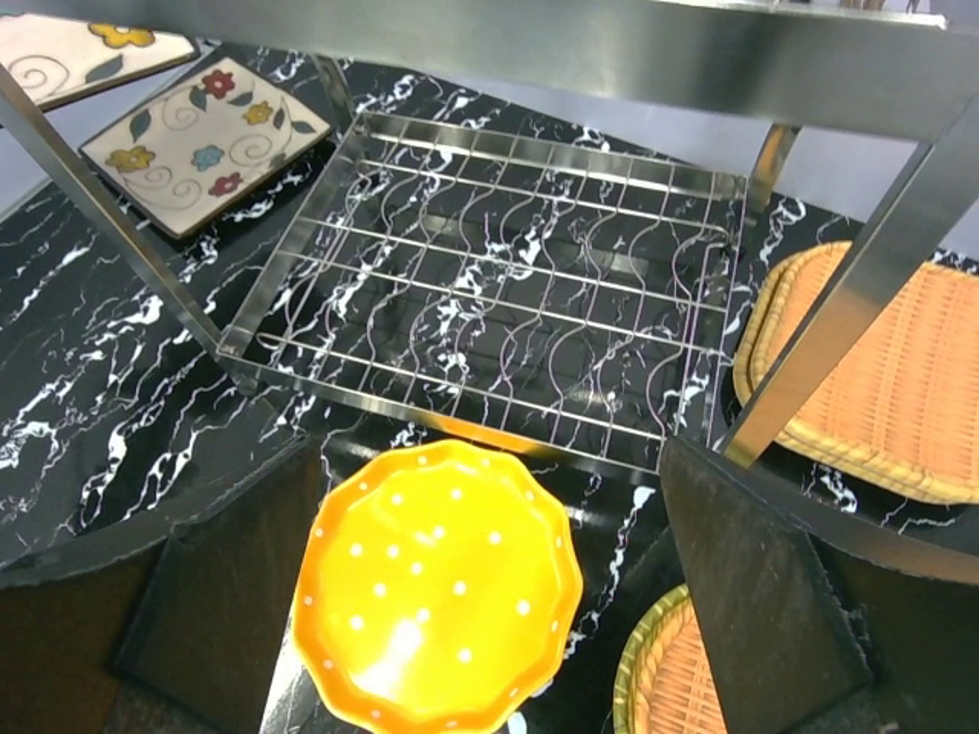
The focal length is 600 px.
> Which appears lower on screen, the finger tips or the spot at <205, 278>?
the finger tips
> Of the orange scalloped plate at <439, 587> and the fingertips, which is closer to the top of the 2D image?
the fingertips
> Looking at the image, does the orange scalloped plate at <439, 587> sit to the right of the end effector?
no
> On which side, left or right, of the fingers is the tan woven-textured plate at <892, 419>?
right
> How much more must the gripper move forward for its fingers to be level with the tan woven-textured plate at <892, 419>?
17.5 cm
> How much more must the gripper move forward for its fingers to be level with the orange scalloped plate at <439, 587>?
7.0 cm
